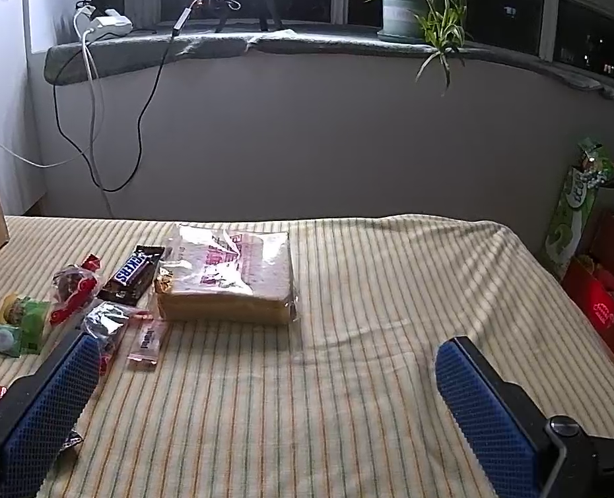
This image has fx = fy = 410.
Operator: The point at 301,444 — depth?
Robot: 226 mm
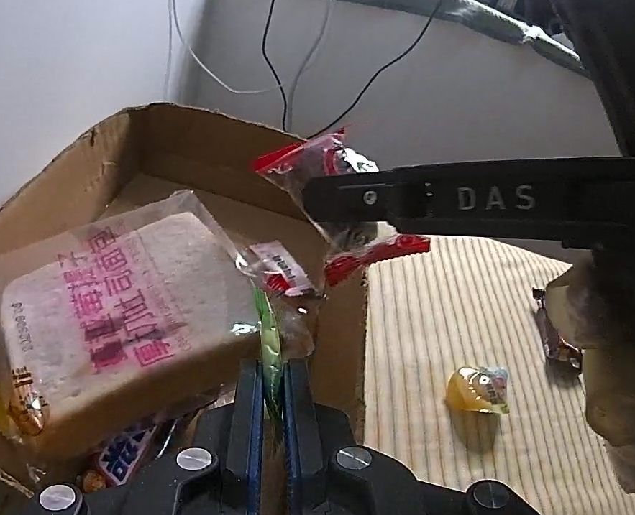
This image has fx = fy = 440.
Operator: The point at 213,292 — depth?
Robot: 168 mm
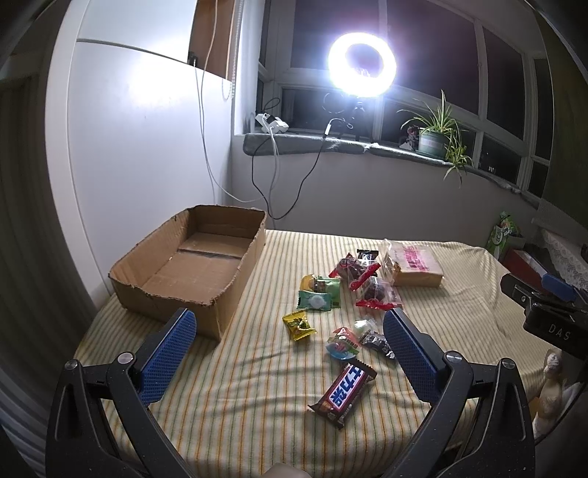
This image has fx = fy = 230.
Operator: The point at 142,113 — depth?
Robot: 282 mm
